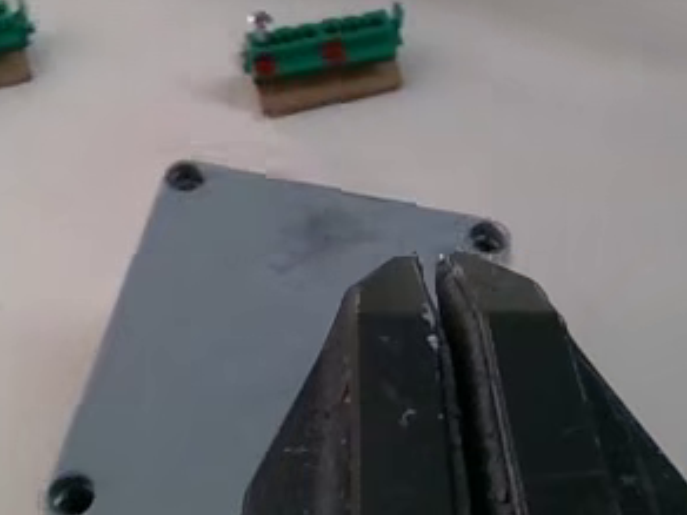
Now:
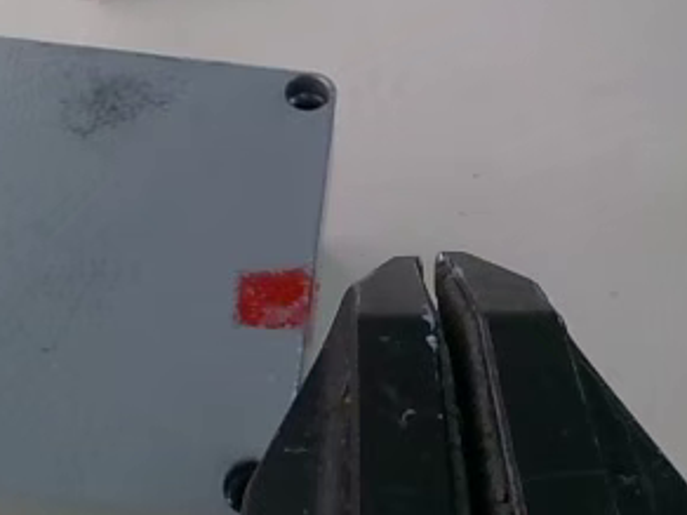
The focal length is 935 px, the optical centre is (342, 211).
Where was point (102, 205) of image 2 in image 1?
[319, 322]
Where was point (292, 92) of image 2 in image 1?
[474, 235]
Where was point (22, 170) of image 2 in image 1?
[253, 286]
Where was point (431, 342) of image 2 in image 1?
on the gripper
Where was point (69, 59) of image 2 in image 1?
[288, 193]
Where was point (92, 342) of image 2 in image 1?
hidden
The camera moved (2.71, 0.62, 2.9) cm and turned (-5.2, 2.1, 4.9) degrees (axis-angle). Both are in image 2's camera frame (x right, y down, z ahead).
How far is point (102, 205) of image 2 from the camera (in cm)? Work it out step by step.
Same point in image 1: (319, 322)
Lens distortion: small
Without the rotation = (319, 322) rotated by (5.2, -2.1, -4.9) degrees = (291, 240)
Disparity in x = 291 - 102 = 189 px
Pixels from centre = 291 - 342 = -51 px
Depth = (focal length * move right - pixels from centre * move ahead) / disparity = (935 * 2.71 - (-51) * 2.9) / 189 = (2533.85 - (-147.9)) / 189 = 2681.75 / 189 = 14.2 cm
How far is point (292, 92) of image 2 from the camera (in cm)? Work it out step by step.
Same point in image 1: (474, 235)
Lens distortion: small
Without the rotation = (474, 235) rotated by (5.2, -2.1, -4.9) degrees = (437, 140)
Disparity in x = 437 - 292 = 145 px
Pixels from centre = 437 - 342 = 95 px
Depth = (focal length * move right - pixels from centre * move ahead) / disparity = (935 * 2.71 - 95 * 2.9) / 145 = (2533.85 - 275.5) / 145 = 2258.35 / 145 = 15.6 cm
